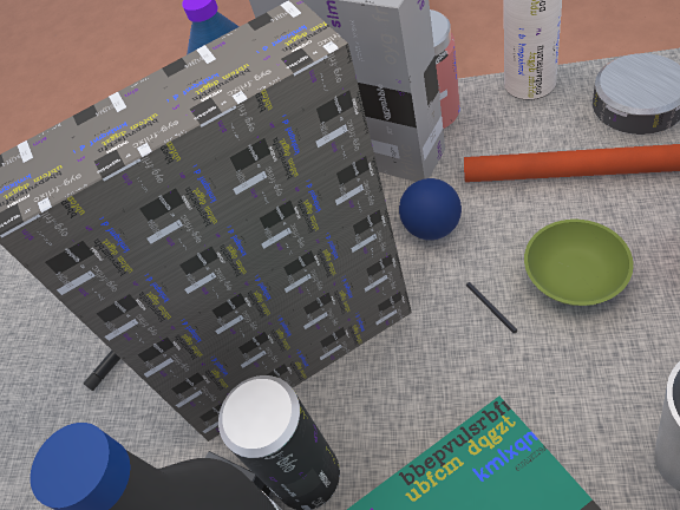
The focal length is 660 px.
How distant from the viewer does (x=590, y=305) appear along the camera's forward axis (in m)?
0.536

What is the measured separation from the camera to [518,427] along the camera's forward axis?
0.479 meters

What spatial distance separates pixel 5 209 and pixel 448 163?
0.448m

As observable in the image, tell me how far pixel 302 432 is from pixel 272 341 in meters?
0.098

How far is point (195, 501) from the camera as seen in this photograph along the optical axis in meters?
0.296

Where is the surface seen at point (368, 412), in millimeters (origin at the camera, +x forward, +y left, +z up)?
(544, -23, -127)

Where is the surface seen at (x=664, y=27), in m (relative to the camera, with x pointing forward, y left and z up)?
(1.904, -0.930, 0.653)

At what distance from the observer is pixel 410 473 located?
18.74 inches

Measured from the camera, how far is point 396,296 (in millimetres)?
554

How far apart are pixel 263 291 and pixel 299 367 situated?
11.8 cm

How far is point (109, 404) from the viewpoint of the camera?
596 mm

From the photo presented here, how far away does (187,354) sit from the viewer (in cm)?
46.1

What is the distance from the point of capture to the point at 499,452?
1.549 ft

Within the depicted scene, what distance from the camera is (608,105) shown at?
634 mm

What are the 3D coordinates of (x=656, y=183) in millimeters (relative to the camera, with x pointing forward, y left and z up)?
(611, -289, 65)
